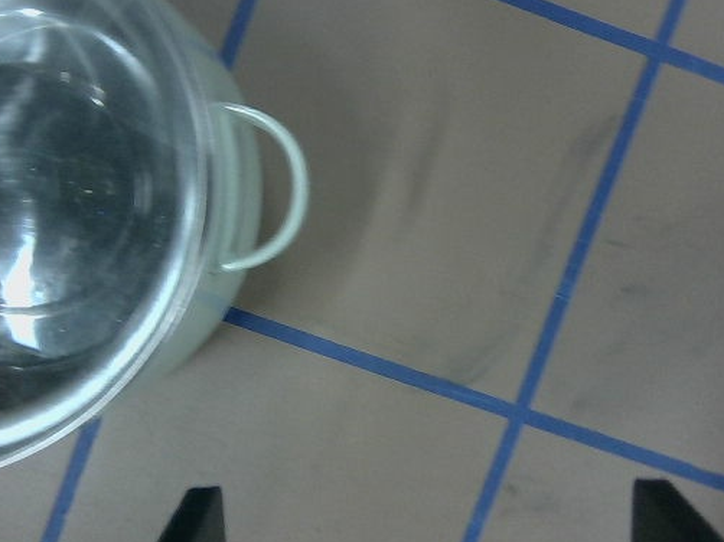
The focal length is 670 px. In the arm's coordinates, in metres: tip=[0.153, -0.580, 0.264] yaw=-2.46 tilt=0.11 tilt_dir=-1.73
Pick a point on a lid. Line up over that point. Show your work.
Lid: at (56, 121)
Where the gripper would land: (359, 337)
Gap right in the image ≈ -0.162 m
Gap up in the image ≈ 0.127 m
Image right, in the arm's axes = (cos(yaw), sin(yaw)) = (cos(-2.46), sin(-2.46)) = (-0.777, -0.630)
Image up, in the arm's axes = (-sin(yaw), cos(yaw)) = (0.630, -0.777)
Move = gap right × image right + gap up × image up = -0.162 × (-0.777, -0.630) + 0.127 × (0.630, -0.777) = (0.206, 0.003) m
Target = tip + move = (0.153, -0.580) + (0.206, 0.003) = (0.359, -0.577) m
Length of the move = √(0.206² + 0.003²) = 0.206 m
Lined up already (within 0.02 m)? 0.206 ≥ 0.02, so no
